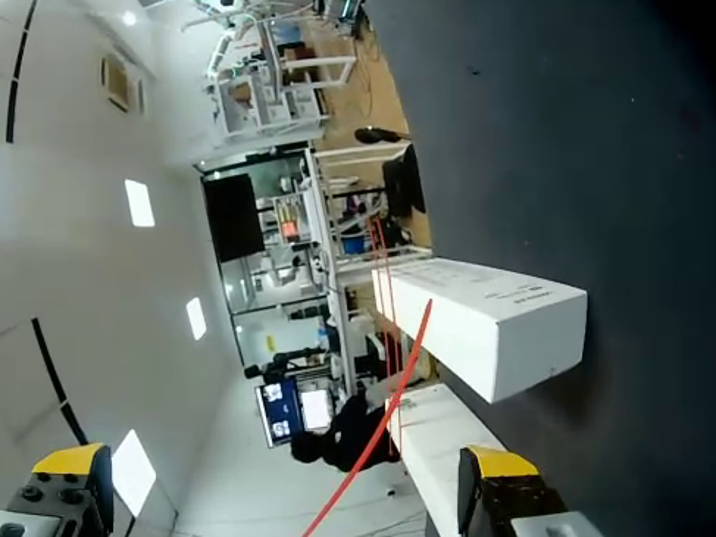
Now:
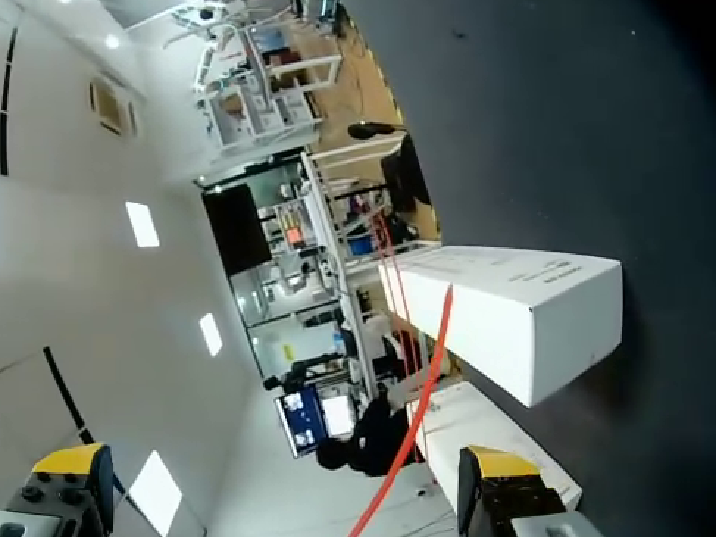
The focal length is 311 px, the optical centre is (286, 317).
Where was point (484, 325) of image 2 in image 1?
[459, 333]
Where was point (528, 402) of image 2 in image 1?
[490, 400]
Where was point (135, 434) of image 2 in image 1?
[116, 414]
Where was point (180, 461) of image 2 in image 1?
[157, 443]
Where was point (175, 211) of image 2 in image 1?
[173, 193]
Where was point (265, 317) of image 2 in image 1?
[251, 306]
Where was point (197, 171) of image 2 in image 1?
[199, 155]
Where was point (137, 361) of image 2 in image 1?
[122, 339]
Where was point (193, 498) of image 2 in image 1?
[167, 480]
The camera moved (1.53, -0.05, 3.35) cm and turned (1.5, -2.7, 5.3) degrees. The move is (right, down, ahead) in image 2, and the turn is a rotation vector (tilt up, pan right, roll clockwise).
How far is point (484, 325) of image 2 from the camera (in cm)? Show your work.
In image 1: (459, 333)
Lens distortion: too large to triangulate
Depth by eye: about 16.8 cm
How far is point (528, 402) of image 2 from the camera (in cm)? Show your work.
In image 1: (490, 400)
Lens distortion: too large to triangulate
Depth by eye: about 13.1 cm
